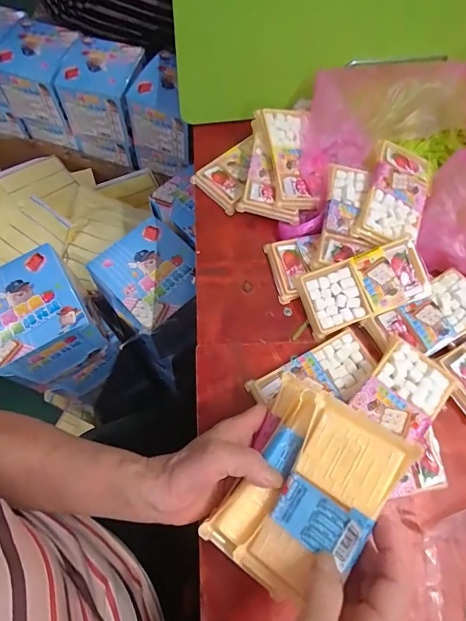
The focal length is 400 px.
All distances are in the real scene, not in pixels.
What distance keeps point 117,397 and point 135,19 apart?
1.037m

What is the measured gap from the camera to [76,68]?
33.94 inches

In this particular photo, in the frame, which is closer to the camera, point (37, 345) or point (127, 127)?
point (37, 345)

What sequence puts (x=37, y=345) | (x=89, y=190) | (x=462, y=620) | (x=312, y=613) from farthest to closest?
(x=89, y=190) → (x=37, y=345) → (x=462, y=620) → (x=312, y=613)

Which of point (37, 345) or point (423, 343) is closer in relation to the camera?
point (423, 343)

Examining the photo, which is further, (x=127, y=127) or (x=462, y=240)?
(x=127, y=127)

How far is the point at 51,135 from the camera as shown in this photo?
103.1 cm

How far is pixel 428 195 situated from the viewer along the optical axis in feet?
1.549

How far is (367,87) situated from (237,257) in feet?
0.880

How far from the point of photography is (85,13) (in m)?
1.053

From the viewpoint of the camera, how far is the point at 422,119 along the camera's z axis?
49.2 cm

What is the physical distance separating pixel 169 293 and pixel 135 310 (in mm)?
59

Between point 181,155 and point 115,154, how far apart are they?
8.09 inches

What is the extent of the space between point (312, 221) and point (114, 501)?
1.166ft

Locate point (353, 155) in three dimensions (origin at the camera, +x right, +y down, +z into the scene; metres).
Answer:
(0.151, -0.194, 0.494)

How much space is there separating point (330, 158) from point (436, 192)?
0.132 metres

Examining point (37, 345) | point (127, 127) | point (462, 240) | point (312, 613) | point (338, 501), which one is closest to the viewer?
point (312, 613)

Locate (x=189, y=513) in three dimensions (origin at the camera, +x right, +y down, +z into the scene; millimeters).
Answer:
(-35, 162, 314)

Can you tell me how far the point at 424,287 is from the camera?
431 millimetres

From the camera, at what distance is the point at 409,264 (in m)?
0.430

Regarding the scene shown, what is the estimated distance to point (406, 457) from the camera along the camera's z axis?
277 millimetres

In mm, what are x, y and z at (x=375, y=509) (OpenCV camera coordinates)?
(99, 138, 273)

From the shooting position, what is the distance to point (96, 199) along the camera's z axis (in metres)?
1.001
